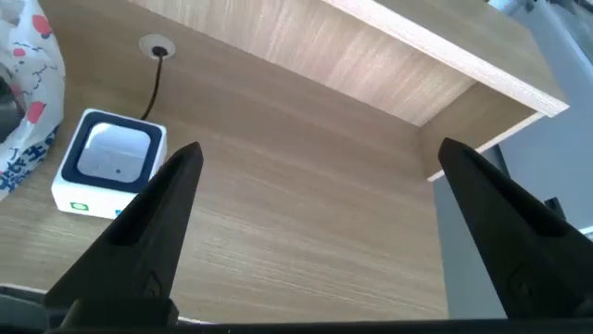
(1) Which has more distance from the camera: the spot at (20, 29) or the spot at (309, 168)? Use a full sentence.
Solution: Of the spot at (309, 168) and the spot at (20, 29), the more remote from the camera is the spot at (309, 168).
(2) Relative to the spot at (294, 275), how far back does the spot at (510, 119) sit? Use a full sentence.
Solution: Along the depth axis, the spot at (510, 119) lies beyond the spot at (294, 275) by 0.078 meters.
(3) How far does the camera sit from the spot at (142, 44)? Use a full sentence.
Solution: The photo places the spot at (142, 44) at a depth of 0.513 meters.
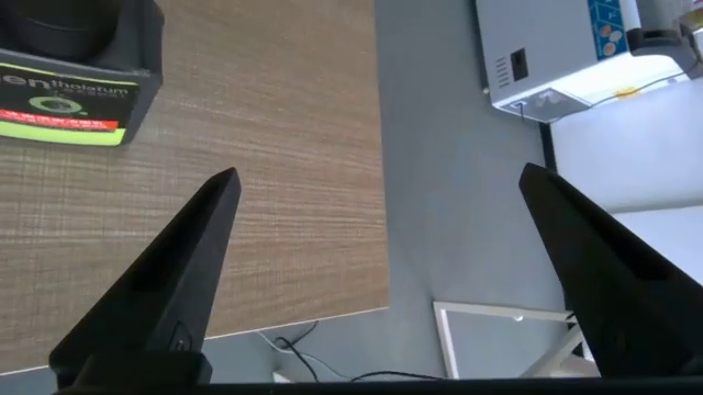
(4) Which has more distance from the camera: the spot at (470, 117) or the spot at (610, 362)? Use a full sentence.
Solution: Of the spot at (610, 362) and the spot at (470, 117), the more remote from the camera is the spot at (470, 117).
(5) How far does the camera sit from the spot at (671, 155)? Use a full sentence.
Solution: The photo places the spot at (671, 155) at a depth of 1.569 meters.
